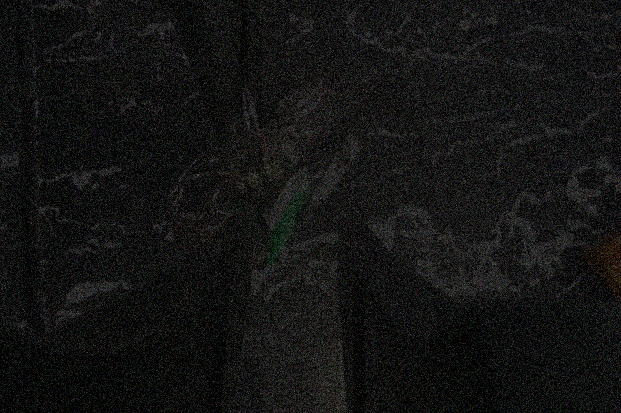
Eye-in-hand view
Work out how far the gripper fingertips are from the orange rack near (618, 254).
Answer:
21.6 cm
